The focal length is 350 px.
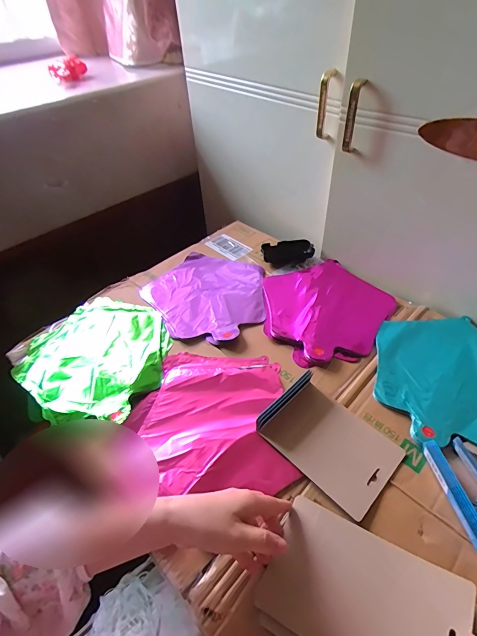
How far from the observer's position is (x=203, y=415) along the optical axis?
0.495 metres

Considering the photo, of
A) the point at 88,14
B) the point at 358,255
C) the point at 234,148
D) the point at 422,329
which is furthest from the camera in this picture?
the point at 88,14

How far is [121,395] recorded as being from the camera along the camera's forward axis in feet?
1.698

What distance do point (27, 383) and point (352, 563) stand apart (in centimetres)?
51.4

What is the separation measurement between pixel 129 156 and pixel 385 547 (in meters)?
1.147

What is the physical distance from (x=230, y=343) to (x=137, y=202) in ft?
2.284

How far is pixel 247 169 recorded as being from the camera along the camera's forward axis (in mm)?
1202

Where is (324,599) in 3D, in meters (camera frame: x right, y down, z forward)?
(0.087, 0.285, 0.353)

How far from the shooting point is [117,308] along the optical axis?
2.219ft

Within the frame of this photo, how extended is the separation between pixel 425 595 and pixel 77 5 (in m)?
2.148

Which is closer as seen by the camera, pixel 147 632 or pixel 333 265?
pixel 147 632

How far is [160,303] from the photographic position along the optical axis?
67.0 cm

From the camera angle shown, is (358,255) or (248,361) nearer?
(248,361)

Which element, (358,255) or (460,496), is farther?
(358,255)

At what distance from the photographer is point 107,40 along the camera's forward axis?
1325mm

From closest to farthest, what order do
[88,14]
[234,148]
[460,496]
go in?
1. [460,496]
2. [234,148]
3. [88,14]

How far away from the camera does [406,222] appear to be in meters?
0.610

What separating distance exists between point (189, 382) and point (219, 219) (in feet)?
2.627

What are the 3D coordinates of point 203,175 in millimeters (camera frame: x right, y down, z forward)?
(-108, -448, 1091)

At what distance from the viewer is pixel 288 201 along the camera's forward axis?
4.484ft

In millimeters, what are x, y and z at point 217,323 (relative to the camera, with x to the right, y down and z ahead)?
(-38, 10, 621)

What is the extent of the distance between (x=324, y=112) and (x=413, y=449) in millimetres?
553

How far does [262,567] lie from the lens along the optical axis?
0.373 meters
